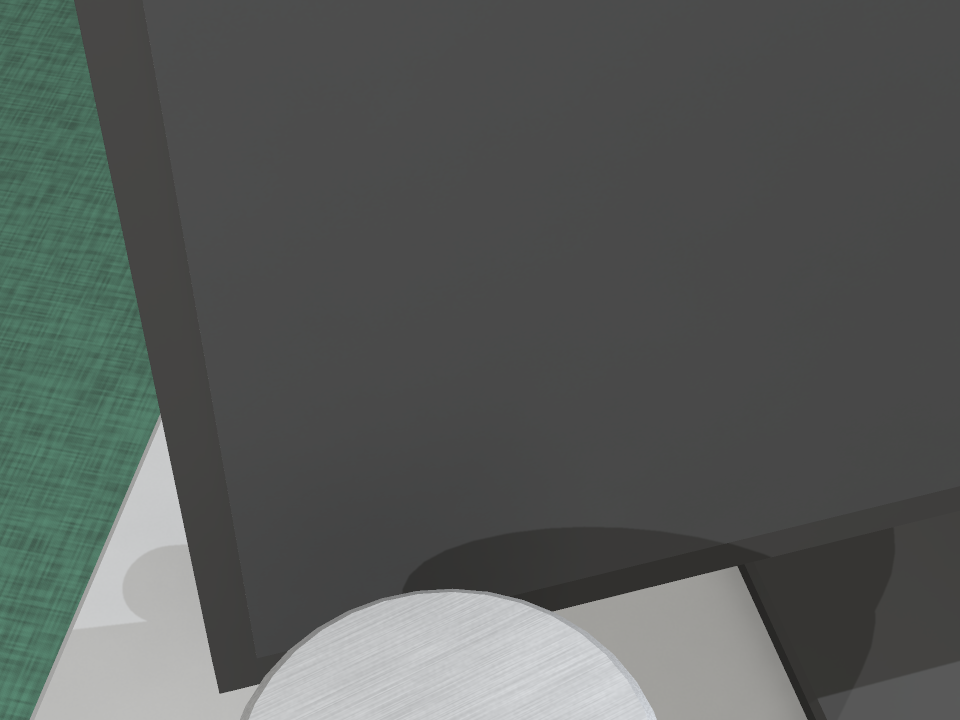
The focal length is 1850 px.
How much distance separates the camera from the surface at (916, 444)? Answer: 396 millimeters
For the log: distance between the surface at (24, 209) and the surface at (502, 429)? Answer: 1669 millimeters
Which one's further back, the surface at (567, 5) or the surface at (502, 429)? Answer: the surface at (502, 429)
